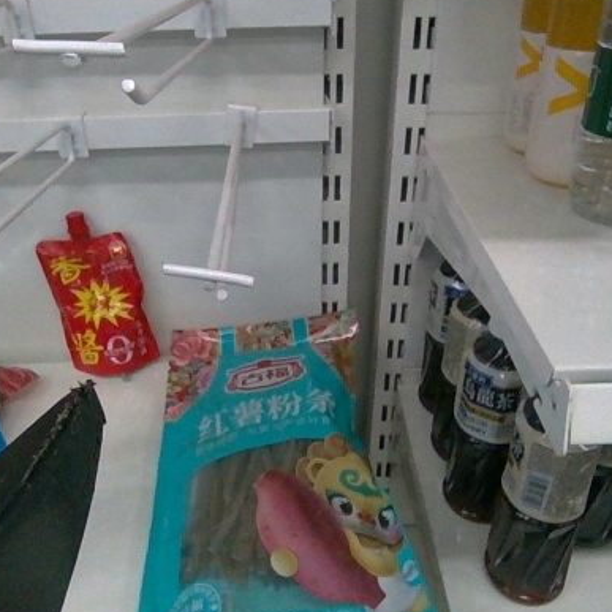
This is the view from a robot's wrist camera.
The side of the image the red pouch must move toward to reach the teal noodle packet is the right.
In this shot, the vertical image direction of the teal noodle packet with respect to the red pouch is down.
